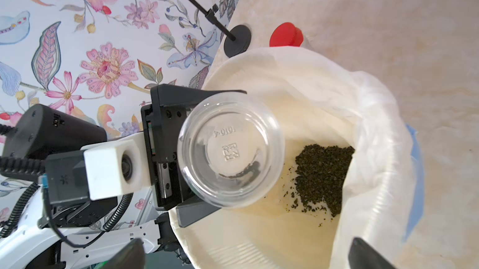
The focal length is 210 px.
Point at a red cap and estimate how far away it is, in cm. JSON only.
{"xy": [287, 36], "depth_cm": 43.6}
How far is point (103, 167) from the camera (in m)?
0.12
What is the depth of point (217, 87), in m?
0.30
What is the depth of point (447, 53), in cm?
38.1
